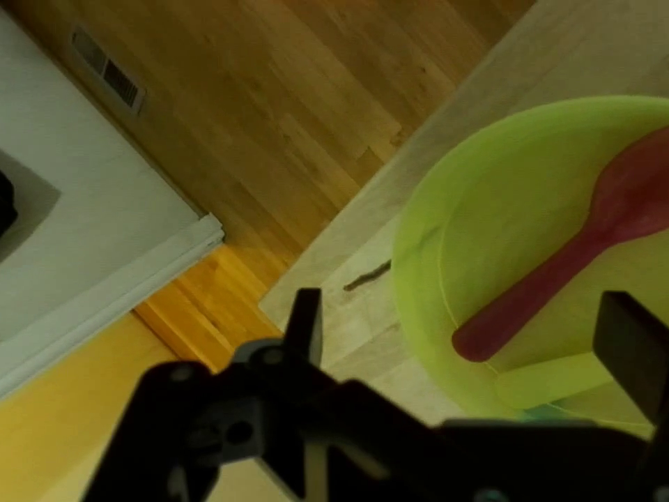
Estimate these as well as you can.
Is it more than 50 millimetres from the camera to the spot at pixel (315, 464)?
yes

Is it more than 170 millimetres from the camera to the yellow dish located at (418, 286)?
yes

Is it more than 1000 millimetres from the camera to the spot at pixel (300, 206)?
yes

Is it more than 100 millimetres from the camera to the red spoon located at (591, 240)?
yes

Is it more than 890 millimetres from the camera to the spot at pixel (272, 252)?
yes

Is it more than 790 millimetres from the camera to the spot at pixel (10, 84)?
yes

